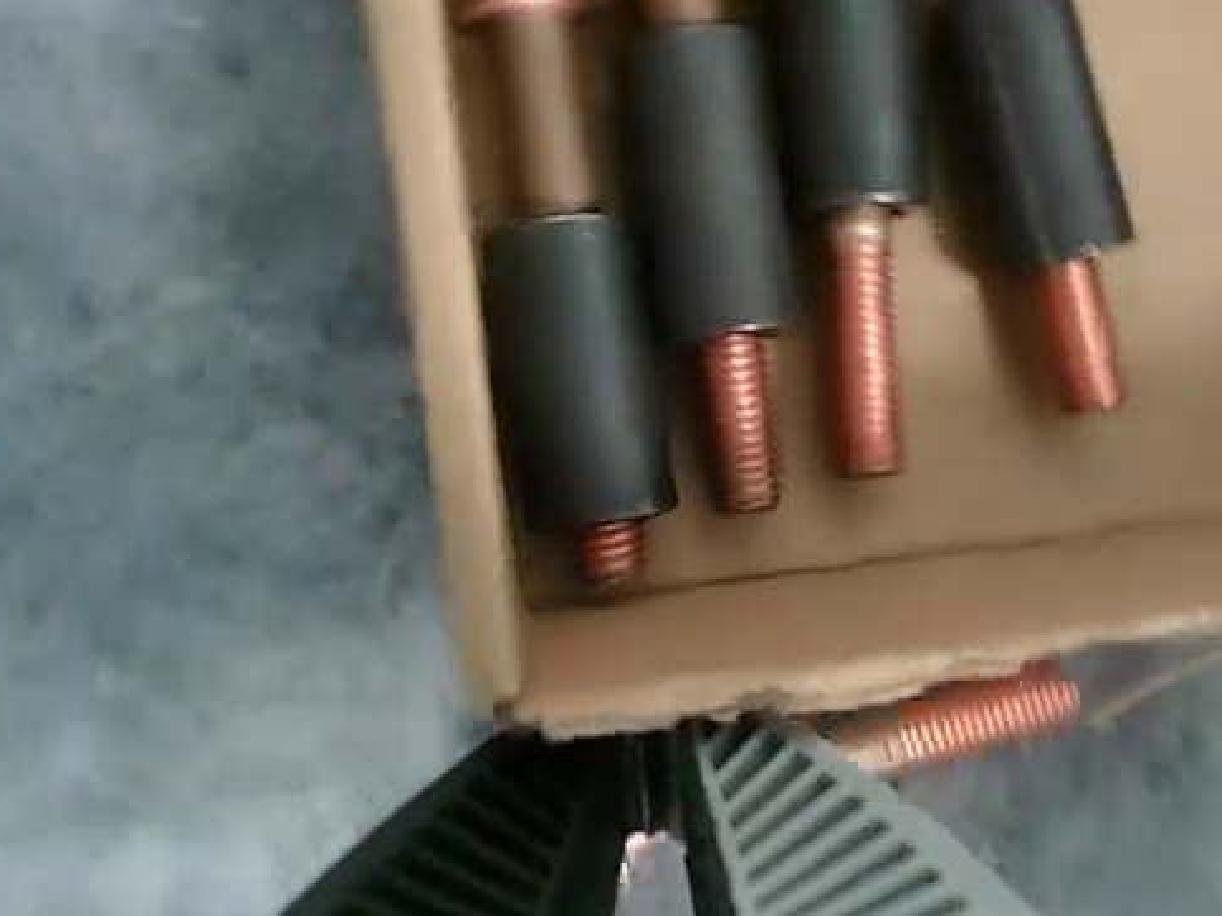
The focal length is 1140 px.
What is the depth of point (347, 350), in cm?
14.5
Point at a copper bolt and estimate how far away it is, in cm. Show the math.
Position in the image: (866, 428)
Opposite edges: (856, 206), (868, 477)
Span in pixels = √((868 − 856)² + (477 − 206)²) = 271 px
Real span ≈ 3.5 cm
Distance from the camera = focal length × real span ÷ span in pixels = 1140 × 3.5 ÷ 271 = 14.7 cm
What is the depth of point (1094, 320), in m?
0.154
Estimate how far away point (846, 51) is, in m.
0.143
